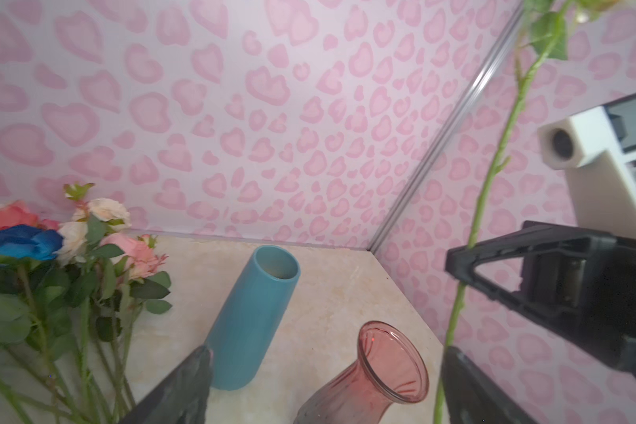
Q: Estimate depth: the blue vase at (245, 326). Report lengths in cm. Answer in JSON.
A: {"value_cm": 36.0}
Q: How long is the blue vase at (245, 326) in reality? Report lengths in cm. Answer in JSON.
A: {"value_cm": 22.1}
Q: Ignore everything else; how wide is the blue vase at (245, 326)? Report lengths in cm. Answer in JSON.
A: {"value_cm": 8.2}
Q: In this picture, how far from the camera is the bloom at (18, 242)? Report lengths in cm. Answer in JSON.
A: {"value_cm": 33.2}
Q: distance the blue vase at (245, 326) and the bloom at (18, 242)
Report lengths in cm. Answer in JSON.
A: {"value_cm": 29.9}
